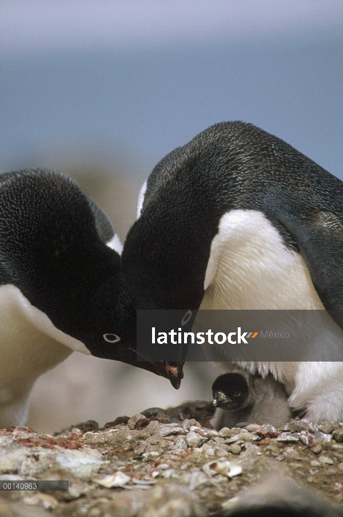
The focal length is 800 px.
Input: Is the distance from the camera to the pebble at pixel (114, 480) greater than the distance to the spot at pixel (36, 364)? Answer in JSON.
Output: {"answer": false}
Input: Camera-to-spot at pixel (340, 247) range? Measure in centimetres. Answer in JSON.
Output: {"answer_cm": 108.7}
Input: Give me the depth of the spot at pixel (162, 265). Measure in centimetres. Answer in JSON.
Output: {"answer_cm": 110.2}
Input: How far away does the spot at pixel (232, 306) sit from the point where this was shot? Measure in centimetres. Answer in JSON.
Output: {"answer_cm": 116.7}
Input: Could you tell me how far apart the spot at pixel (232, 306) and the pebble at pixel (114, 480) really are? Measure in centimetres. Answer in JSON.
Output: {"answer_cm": 34.8}
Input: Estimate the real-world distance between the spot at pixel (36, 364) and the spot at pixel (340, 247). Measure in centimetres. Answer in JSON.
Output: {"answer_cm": 53.3}
